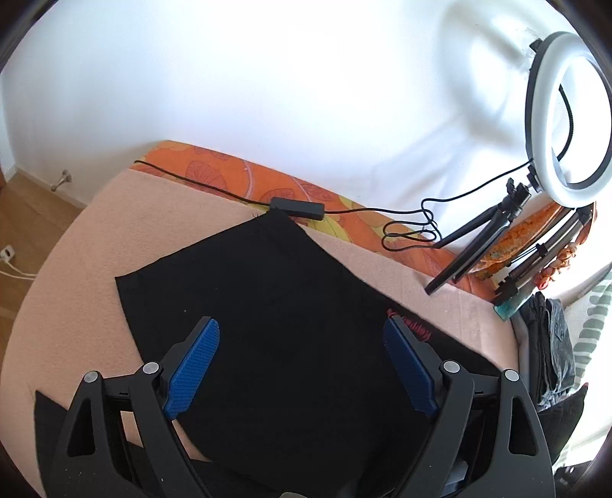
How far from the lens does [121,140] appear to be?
12.96 inches

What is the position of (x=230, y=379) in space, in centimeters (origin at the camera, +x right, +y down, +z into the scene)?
(-5.7, 9.9, 16.1)

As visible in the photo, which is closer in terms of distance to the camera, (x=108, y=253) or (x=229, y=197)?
(x=108, y=253)

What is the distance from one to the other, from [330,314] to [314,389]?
0.073 metres

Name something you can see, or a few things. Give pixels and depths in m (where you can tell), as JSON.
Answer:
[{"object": "black cable", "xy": [405, 226]}, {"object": "orange leaf-print sheet", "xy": [214, 172], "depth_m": 0.292}, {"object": "peach blanket", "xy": [76, 276]}, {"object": "ring light", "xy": [566, 115]}, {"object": "inline box", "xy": [298, 207], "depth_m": 0.279}, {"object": "small black tripod", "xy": [478, 241], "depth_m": 0.250}]

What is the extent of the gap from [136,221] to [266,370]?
0.202 m

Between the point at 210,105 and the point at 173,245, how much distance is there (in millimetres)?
223

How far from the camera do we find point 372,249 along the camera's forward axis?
1.003ft

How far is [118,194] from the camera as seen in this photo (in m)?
0.219

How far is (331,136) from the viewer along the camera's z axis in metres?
0.296

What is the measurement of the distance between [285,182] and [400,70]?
226 millimetres

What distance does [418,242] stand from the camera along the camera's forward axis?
359 millimetres

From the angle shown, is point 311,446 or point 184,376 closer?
point 184,376

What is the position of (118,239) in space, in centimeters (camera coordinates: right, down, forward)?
(-19.1, -1.5, 19.0)

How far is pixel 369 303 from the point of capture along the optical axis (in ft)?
0.779

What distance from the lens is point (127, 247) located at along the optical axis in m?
0.190

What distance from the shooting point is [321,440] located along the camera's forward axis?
5.77 inches

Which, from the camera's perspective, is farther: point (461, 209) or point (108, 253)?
point (461, 209)
